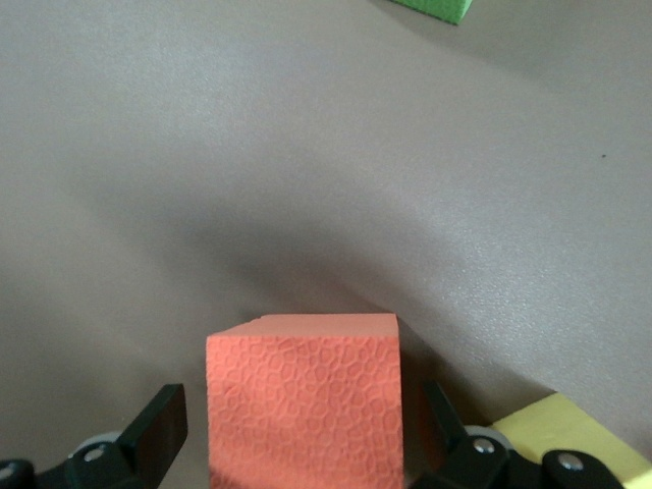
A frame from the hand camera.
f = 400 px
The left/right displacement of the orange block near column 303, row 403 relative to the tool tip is 0.003 m right.
